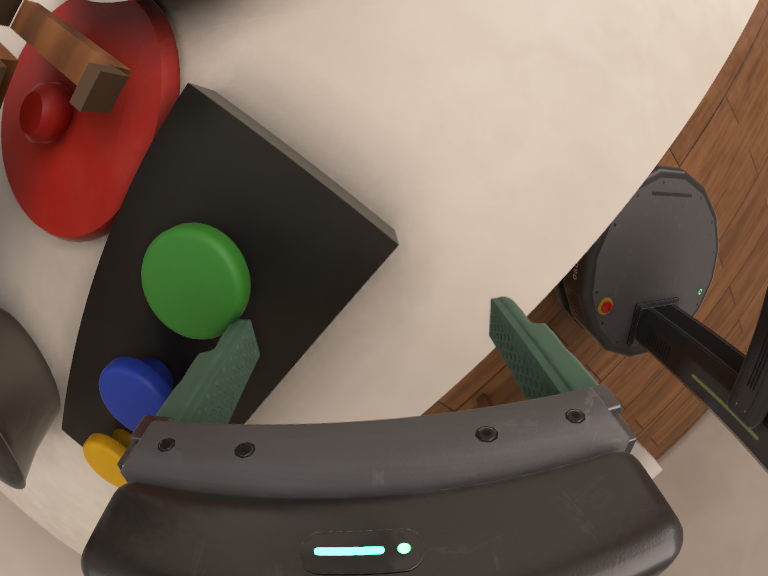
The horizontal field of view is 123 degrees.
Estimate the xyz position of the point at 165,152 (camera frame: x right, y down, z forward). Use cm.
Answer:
(-11.5, -7.1, 15.4)

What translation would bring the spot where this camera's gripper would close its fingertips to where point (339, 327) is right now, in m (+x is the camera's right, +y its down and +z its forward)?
(-0.024, 0.007, 0.071)

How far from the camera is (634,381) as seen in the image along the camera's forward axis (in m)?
1.22

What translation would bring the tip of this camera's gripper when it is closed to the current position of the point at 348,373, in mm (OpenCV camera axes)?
(-19, 42, 85)

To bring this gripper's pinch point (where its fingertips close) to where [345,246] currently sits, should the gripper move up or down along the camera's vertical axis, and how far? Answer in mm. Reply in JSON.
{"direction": "up", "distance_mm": 39}

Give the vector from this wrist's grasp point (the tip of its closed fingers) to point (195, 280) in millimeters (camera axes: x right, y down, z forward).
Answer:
(-78, -22, -18)

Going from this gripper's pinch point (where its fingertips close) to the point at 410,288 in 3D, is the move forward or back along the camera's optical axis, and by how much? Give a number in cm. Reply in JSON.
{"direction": "forward", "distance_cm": 6.3}

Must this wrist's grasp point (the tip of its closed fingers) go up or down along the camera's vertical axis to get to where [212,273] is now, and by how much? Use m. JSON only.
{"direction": "up", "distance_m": 0.025}

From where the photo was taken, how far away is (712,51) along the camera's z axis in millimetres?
157

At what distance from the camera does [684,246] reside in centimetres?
73.6

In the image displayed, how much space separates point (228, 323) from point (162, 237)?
5.0 centimetres

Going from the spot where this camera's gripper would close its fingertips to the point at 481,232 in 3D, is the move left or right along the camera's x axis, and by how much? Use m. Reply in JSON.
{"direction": "right", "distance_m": 0.066}

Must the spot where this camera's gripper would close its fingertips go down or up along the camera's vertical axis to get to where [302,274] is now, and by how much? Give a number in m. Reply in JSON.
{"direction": "up", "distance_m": 0.026}

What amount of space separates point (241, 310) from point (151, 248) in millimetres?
52

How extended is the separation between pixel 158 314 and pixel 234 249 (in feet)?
0.17

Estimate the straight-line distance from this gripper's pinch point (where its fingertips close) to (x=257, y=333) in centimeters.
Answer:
7.4

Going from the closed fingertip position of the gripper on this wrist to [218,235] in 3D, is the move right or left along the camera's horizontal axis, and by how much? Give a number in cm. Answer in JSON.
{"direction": "left", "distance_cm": 6.7}

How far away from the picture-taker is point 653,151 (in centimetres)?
19.2

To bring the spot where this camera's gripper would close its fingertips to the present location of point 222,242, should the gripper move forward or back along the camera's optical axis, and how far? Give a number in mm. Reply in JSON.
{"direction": "back", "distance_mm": 19}

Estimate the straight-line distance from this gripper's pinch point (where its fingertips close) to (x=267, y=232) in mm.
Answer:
72
